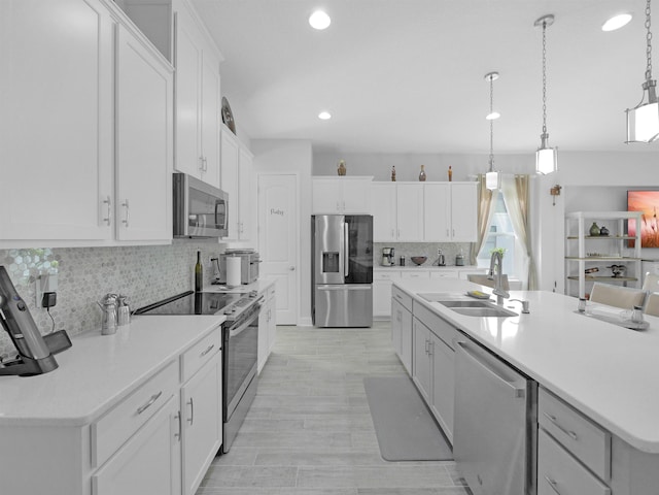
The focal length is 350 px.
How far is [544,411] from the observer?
1.24 m

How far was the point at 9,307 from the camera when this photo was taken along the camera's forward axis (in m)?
1.15

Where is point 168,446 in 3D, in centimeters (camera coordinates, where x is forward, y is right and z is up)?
(141, -64, -79)

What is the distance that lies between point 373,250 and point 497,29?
360cm

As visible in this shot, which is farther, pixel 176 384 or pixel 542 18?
pixel 542 18

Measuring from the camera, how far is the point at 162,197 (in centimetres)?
194

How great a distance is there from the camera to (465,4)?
2.37 m

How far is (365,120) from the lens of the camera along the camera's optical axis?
4586 mm

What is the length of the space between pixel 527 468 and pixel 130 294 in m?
2.20

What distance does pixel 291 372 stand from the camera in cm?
355

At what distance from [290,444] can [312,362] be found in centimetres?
153

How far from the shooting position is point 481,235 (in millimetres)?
6246

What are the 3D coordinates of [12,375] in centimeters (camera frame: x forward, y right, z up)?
(118, -106, -43)

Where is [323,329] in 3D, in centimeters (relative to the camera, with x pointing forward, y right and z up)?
(531, -8, -122)

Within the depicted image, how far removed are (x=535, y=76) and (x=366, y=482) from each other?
12.1 ft

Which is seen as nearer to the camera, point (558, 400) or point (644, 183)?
point (558, 400)

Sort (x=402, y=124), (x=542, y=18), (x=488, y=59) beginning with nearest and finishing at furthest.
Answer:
1. (x=542, y=18)
2. (x=488, y=59)
3. (x=402, y=124)

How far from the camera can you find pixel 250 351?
8.87 ft

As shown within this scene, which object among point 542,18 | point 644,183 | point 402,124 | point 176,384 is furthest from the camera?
point 644,183

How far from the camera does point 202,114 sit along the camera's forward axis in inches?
98.3

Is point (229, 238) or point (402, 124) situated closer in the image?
point (229, 238)

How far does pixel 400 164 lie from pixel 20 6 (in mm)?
5797

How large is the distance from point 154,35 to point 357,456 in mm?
2820
